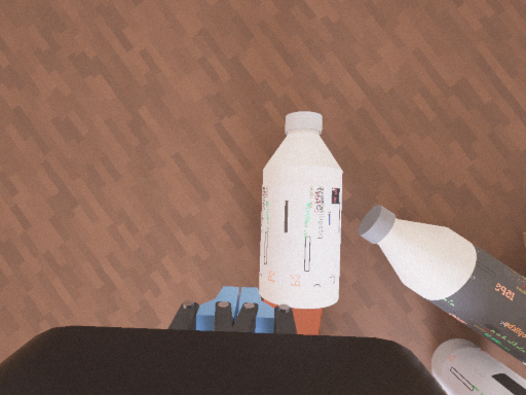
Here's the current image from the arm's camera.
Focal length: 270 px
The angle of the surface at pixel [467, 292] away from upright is 72°.
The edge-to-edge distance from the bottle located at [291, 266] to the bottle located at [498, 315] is 1.7 centimetres.
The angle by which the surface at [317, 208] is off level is 17°.
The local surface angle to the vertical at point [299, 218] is 83°.
